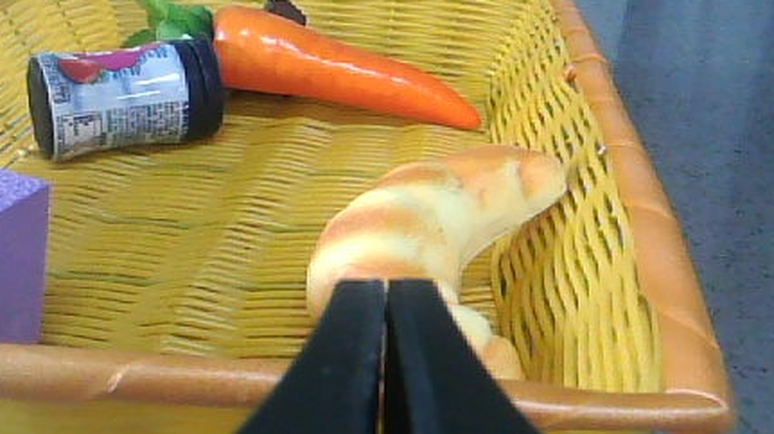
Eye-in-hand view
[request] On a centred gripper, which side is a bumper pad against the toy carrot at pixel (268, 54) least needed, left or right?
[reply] right
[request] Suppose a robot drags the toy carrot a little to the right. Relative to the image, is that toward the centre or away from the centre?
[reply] toward the centre
